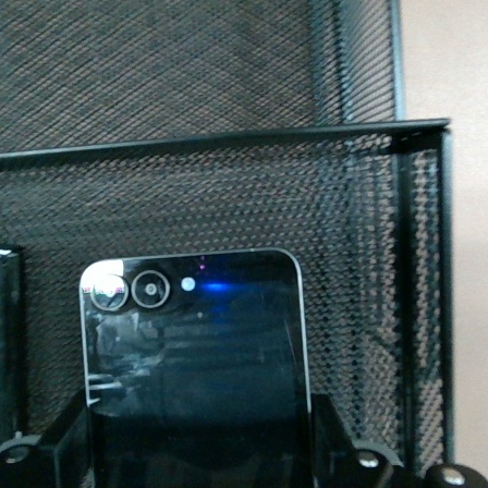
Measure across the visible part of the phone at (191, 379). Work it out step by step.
Real size: about 7.4 cm
Edge pixels: (86, 387), (307, 372)
Size in the image = sqrt((307 - 86)^2 + (387 - 372)^2) = 222 px
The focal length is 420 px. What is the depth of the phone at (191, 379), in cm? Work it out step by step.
Depth = focal length * real size / size in the image = 420 * 7.4 / 222 = 14.0 cm
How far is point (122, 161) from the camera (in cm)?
13.1
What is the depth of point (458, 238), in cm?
28.5
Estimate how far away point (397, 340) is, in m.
0.16
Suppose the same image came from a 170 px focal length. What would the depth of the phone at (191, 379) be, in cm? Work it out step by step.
Depth = focal length * real size / size in the image = 170 * 7.4 / 222 = 5.7 cm
